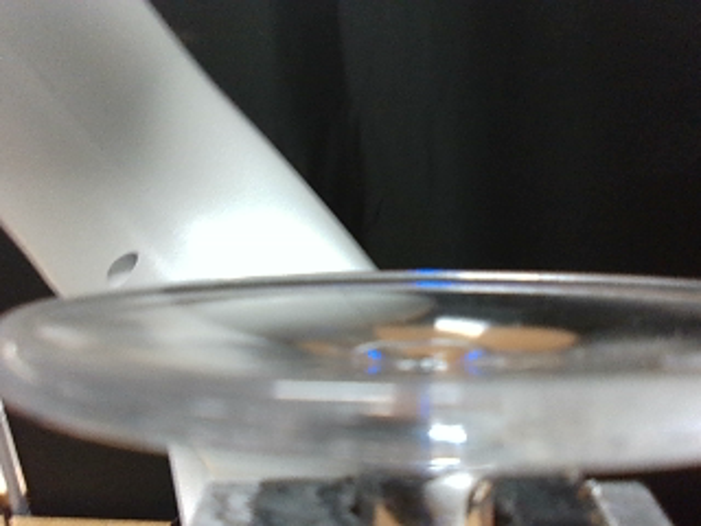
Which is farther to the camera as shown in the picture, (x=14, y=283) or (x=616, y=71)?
(x=14, y=283)

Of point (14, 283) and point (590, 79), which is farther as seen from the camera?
point (14, 283)

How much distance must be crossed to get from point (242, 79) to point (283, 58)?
1.81 inches

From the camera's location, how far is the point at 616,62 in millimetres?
607

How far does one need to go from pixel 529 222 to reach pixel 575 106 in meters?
0.12

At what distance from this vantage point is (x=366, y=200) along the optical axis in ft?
2.18

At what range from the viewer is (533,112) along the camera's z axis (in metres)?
0.63

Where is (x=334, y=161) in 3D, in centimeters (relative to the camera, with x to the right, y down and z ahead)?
(-2.7, -9.9, 65.7)

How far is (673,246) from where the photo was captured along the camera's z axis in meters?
0.64

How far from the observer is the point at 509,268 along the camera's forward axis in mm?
665

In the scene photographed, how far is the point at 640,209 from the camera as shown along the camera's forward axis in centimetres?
63.6

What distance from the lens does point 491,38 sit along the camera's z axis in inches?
24.18

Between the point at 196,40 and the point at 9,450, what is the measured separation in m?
0.51

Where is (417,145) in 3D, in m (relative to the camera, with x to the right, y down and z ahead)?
(0.053, -0.112, 0.646)

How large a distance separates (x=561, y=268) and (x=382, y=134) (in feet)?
0.72

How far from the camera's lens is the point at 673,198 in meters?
0.63

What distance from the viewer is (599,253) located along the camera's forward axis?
25.62 inches

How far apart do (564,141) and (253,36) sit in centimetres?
30.9

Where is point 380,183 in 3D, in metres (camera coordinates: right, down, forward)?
(0.018, -0.078, 0.659)

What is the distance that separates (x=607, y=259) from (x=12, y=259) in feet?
2.02
